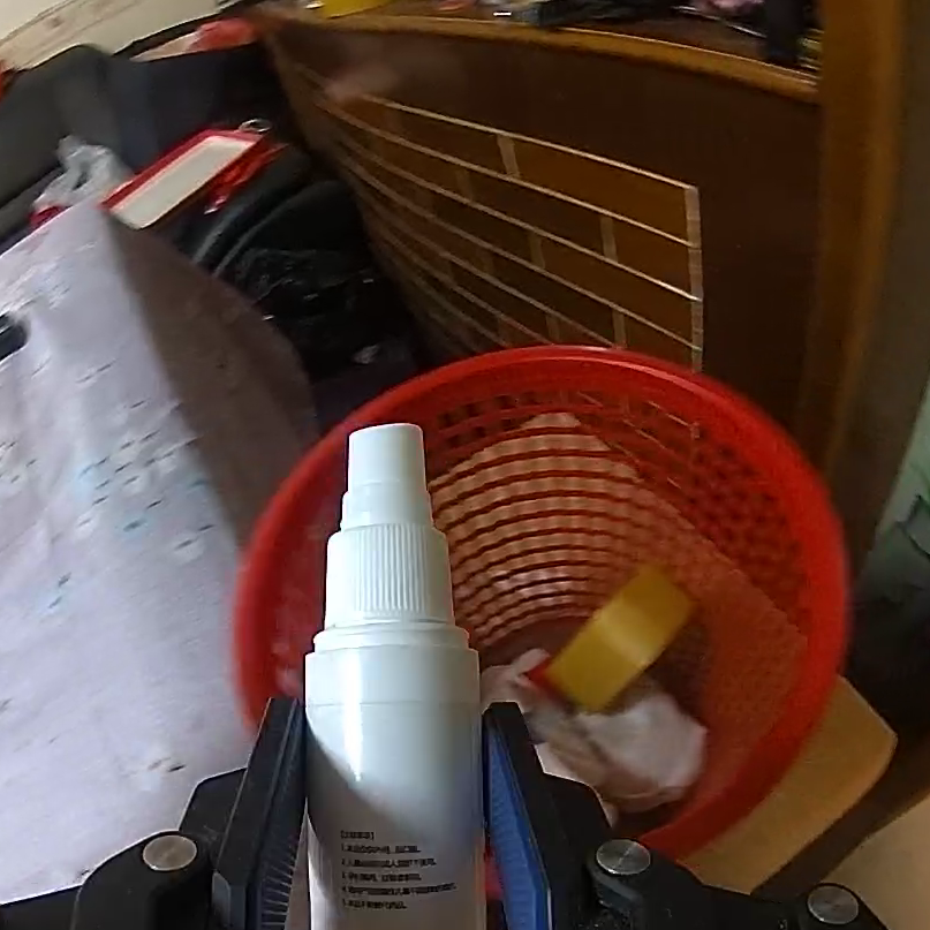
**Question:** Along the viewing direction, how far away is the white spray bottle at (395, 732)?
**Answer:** The white spray bottle at (395, 732) appears at a camera distance of 10.4 centimeters.

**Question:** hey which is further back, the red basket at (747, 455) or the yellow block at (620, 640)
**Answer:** Of the red basket at (747, 455) and the yellow block at (620, 640), the one with the larger depth is the yellow block.

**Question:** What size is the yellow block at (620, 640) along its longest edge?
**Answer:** The estimate for the length of the yellow block at (620, 640) is 7.4 centimeters.

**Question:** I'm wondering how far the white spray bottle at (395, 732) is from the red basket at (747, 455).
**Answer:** The vector from the red basket at (747, 455) to the white spray bottle at (395, 732) has a length of 19.3 centimeters.

